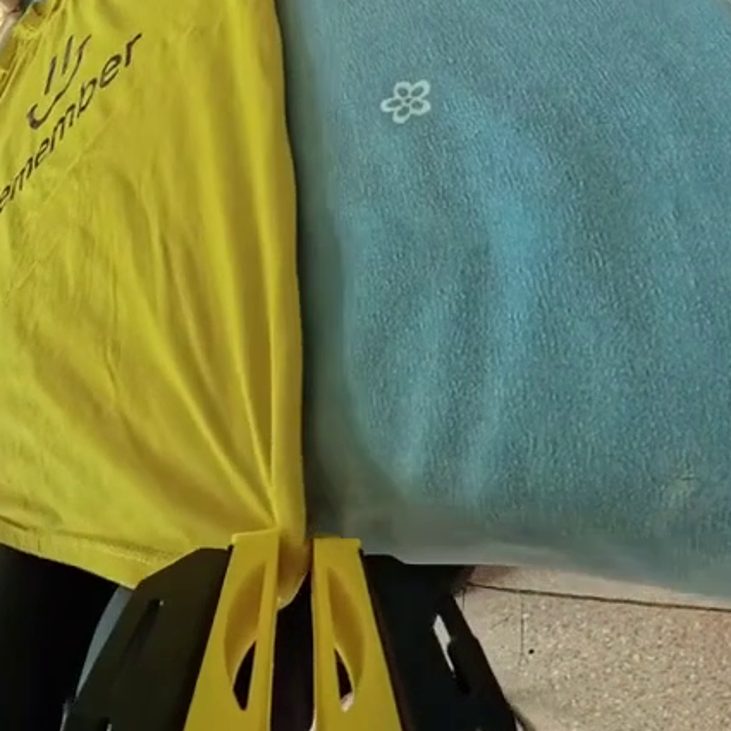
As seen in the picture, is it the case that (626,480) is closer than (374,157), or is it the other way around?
(626,480)

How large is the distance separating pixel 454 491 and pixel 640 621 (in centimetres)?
51.9

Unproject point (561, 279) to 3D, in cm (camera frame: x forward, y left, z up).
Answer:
(13.8, -5.6, 2.7)

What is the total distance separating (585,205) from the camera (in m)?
0.140

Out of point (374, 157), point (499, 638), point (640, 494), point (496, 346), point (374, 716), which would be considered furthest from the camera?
point (499, 638)

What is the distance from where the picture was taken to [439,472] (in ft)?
0.482

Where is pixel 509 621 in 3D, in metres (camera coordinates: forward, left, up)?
(0.567, -0.206, -0.323)

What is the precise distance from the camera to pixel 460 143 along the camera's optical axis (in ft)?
0.559

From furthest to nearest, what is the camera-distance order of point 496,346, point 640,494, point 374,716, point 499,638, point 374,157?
1. point 499,638
2. point 374,157
3. point 496,346
4. point 640,494
5. point 374,716

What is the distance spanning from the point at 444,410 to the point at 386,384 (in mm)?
23

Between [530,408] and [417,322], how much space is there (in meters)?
0.046

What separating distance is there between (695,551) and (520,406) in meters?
0.065

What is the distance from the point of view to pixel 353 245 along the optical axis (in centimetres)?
18.3

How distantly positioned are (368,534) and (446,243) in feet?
0.329

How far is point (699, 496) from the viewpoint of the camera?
11.0 cm

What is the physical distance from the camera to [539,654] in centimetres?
53.3

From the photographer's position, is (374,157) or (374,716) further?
(374,157)

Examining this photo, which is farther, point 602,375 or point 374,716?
point 602,375

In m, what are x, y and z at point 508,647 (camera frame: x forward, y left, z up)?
(0.557, -0.207, -0.358)

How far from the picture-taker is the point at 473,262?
6.18 inches

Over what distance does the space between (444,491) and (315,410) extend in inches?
2.17

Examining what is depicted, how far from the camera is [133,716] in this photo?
0.053 meters

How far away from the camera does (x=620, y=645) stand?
482mm
